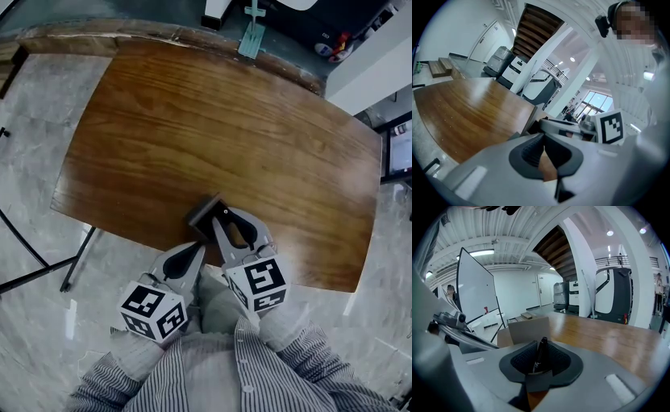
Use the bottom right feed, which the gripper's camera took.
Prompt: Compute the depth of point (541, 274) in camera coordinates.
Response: Approximately 3274 mm

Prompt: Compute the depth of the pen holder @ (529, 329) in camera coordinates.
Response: Approximately 113 mm

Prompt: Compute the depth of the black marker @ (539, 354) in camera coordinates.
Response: Approximately 95 mm

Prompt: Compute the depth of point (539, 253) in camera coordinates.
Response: Approximately 1732 mm

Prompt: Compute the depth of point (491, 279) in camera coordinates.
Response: Approximately 1125 mm

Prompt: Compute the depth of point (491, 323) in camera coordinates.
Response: Approximately 2209 mm

